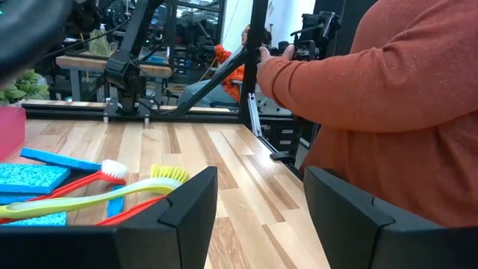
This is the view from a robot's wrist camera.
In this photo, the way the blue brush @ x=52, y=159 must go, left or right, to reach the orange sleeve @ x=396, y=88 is right.
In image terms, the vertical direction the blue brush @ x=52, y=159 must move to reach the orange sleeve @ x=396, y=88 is up.
